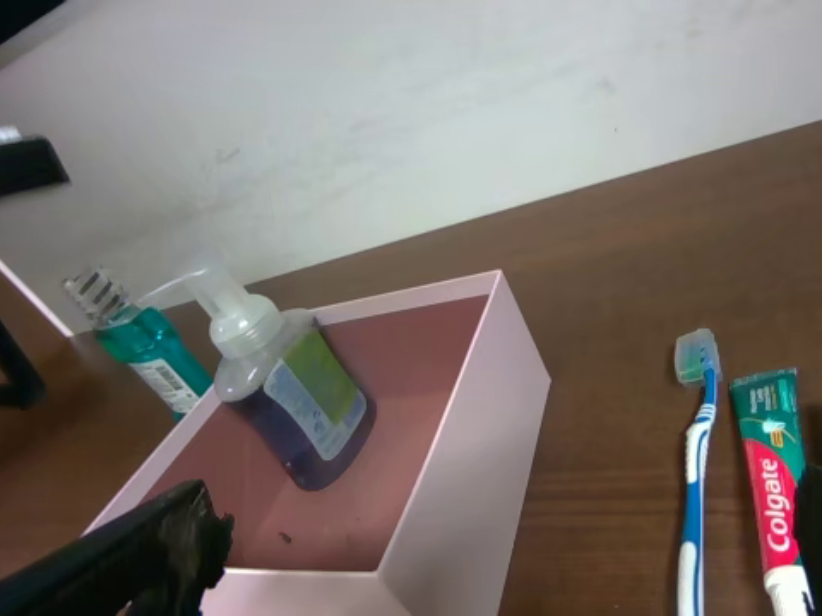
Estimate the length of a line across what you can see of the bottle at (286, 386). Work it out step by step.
Physical span ~ 15.9 cm
Opposite edges: (207, 269), (343, 470)
Apparent span = sqrt((343 - 207)**2 + (470 - 269)**2) = 243 px
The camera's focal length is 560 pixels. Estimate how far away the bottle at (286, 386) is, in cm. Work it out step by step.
Distance from the camera = focal length * physical span / apparent span = 560 * 15.9 / 243 = 36.6 cm
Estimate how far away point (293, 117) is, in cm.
63.8
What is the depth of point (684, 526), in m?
0.248
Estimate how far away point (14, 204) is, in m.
0.809
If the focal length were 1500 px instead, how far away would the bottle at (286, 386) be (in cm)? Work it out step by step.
Distance from the camera = focal length * physical span / apparent span = 1500 * 15.9 / 243 = 98.1 cm
